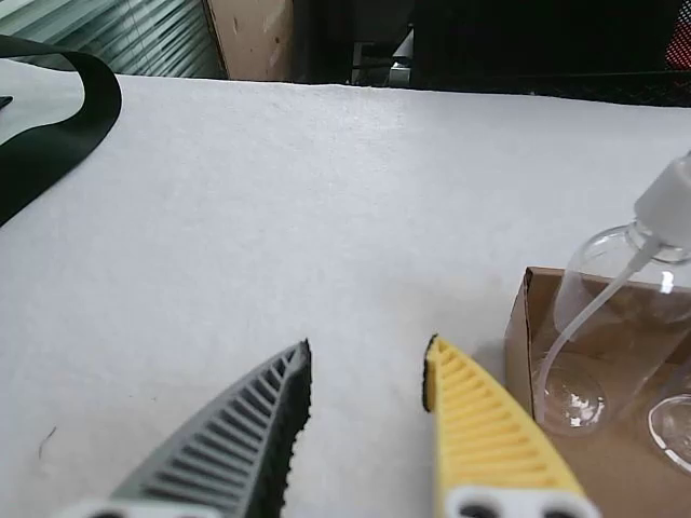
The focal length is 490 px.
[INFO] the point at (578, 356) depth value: 19.7cm.
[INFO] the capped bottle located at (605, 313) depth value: 17.4cm.
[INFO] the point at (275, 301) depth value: 29.4cm.
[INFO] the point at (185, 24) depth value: 93.9cm.
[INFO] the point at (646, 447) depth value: 22.4cm.
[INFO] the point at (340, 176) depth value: 38.0cm.
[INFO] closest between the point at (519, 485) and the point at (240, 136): The point at (519, 485).
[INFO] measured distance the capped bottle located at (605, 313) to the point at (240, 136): 33.4cm.
